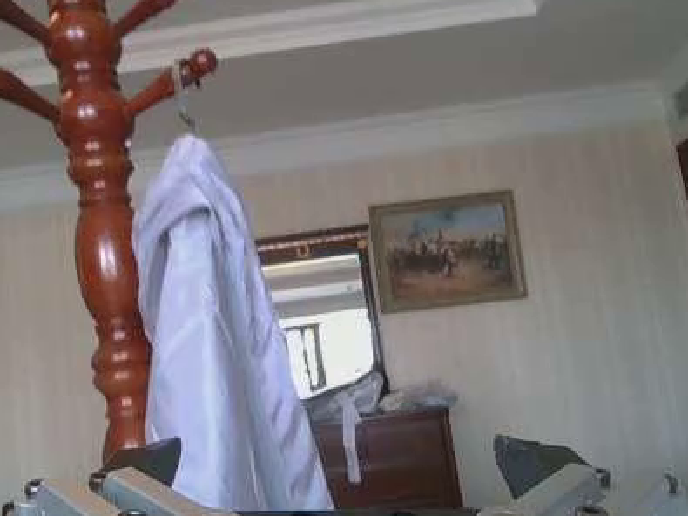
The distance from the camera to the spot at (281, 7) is 2.98 m.
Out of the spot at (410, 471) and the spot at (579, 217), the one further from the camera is the spot at (579, 217).
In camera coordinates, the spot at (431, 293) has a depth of 3.86 m.
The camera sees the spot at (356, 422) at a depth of 3.21 m.
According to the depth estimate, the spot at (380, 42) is 3.14 m from the camera.
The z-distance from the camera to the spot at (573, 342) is 3.84 m.
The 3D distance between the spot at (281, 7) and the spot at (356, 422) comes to 1.89 m.
